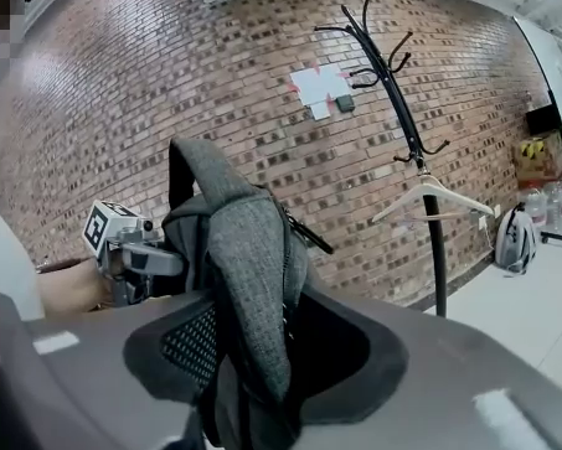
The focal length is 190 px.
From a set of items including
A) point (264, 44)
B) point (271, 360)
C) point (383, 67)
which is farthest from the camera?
point (264, 44)

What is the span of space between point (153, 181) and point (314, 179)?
0.921m

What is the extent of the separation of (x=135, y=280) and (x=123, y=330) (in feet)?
0.747

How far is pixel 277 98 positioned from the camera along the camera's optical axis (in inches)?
34.02

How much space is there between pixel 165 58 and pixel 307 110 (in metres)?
0.984

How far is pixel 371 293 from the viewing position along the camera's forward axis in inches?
42.87

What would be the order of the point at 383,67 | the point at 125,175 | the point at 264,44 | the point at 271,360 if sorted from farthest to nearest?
the point at 125,175 > the point at 264,44 > the point at 383,67 > the point at 271,360

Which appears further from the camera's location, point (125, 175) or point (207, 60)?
point (125, 175)

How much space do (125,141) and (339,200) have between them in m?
1.337

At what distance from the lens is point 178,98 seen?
0.843m

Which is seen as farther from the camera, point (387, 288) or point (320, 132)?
point (387, 288)

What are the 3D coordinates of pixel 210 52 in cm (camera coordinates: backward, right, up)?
(-79.0, -41.7, 101.8)

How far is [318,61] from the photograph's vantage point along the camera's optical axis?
821 millimetres

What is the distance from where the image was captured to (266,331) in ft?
0.291

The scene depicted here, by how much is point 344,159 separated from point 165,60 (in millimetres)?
1278

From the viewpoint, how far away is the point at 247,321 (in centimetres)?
8.8

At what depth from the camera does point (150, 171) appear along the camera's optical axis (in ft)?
3.026

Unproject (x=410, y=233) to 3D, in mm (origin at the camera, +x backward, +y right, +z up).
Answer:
(-1019, 770, -71)

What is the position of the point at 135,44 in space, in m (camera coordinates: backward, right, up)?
(-0.730, -1.034, 1.253)

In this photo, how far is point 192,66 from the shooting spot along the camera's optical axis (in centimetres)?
80.5

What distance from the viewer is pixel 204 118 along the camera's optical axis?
2.869 feet

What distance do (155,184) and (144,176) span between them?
9.5 centimetres

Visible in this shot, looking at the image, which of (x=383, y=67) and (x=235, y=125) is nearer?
(x=383, y=67)
